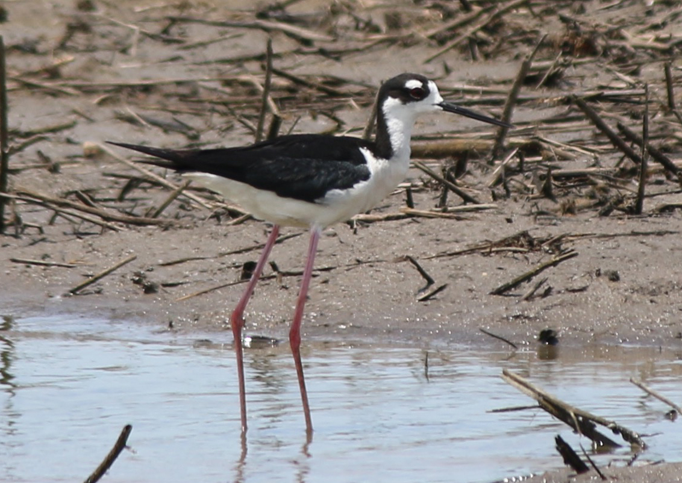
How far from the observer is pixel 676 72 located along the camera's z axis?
18.9 metres

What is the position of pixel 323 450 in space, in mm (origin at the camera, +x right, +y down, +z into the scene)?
(-60, 705, 10858)

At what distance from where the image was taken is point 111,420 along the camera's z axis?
11438 mm

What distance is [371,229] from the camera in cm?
1588

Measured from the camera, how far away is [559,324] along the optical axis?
45.0 ft

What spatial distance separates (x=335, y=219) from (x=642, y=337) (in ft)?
4.69

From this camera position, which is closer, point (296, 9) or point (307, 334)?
point (307, 334)

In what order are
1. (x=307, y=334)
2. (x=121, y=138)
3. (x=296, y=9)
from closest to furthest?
(x=307, y=334), (x=121, y=138), (x=296, y=9)

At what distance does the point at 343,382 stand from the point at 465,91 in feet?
21.1

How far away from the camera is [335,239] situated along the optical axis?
15.8m

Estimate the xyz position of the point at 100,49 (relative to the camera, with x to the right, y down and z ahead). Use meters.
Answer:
(-1.63, -1.30, 21.87)

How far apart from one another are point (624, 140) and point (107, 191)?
293 centimetres

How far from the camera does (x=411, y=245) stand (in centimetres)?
1535

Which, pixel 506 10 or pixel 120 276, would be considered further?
pixel 506 10

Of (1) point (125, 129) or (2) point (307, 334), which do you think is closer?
(2) point (307, 334)

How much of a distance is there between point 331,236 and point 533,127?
7.19ft

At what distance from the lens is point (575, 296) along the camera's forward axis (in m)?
14.0

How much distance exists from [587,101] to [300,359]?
5.12m

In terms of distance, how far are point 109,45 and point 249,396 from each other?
31.6 ft

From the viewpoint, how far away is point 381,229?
623 inches

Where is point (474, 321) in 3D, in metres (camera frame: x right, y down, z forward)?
(0.58, 0.34, 13.92)

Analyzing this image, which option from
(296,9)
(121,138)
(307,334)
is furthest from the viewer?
(296,9)

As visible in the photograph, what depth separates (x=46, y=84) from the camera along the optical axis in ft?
67.0
